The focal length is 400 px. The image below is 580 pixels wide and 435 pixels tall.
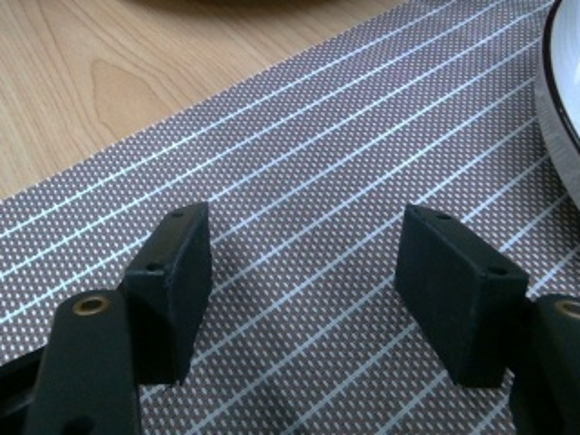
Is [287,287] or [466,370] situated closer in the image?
[466,370]

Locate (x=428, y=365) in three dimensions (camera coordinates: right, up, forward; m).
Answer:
(0.034, -0.036, 0.099)

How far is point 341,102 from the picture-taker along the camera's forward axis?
0.471 ft

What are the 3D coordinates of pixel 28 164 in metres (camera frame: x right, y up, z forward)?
(-0.086, 0.018, 0.124)

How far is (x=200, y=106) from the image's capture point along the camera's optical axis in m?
0.140

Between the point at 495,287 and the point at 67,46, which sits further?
the point at 67,46

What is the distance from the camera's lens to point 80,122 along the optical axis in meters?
0.134

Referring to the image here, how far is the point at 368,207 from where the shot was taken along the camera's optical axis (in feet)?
0.398

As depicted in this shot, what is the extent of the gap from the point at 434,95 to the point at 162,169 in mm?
101

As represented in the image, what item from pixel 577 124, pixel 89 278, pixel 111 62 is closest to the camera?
pixel 89 278

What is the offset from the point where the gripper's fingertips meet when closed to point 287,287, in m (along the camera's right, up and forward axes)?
(-0.003, -0.013, -0.005)

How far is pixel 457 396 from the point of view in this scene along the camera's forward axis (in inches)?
3.78

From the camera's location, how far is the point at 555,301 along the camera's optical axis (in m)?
0.064

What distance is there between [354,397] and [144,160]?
0.094m

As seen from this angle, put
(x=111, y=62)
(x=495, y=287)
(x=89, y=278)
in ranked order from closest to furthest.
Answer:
(x=495, y=287) → (x=89, y=278) → (x=111, y=62)

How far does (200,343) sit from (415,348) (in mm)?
54

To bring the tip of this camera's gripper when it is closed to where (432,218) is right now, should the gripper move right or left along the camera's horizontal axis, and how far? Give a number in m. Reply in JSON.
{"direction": "right", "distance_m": 0.028}

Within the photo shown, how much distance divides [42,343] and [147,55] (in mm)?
113

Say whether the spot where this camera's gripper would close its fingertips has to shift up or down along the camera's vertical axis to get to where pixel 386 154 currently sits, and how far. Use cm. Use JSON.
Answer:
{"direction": "up", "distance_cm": 2.7}

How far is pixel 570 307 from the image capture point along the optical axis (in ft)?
0.207

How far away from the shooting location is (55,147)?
12.8cm

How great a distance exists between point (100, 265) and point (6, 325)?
0.027m

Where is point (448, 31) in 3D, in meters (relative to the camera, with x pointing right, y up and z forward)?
(0.066, 0.077, 0.167)

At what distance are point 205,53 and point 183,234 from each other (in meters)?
0.103

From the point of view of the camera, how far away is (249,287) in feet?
0.351

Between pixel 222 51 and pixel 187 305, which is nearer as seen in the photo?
pixel 187 305

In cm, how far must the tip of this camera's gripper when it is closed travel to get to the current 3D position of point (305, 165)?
2.8
